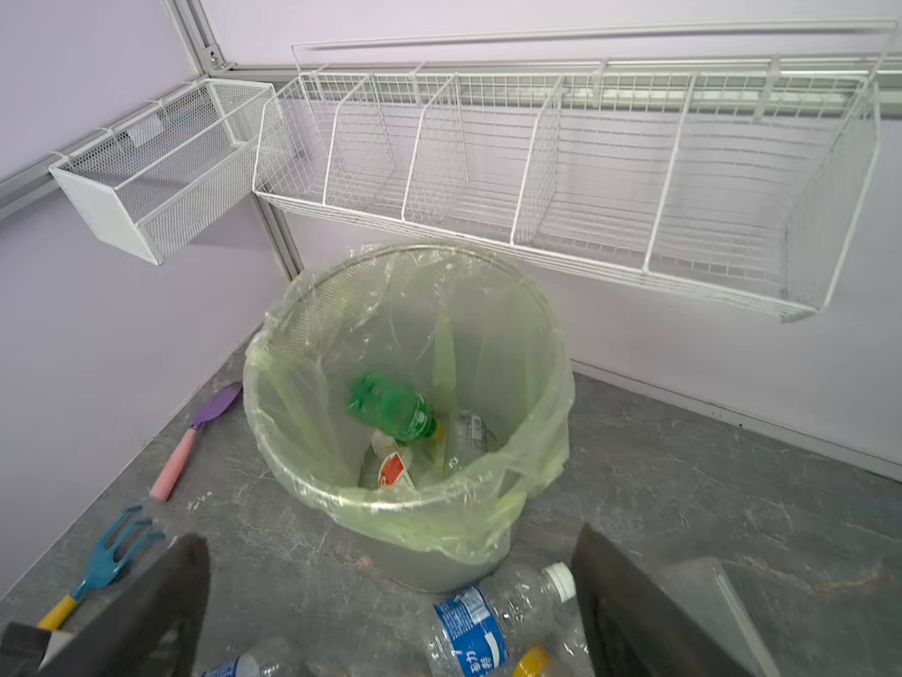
Tell me the gap between the fingertips and the green bottle at (x=391, y=409). (in mm) Leave out the unit.
427
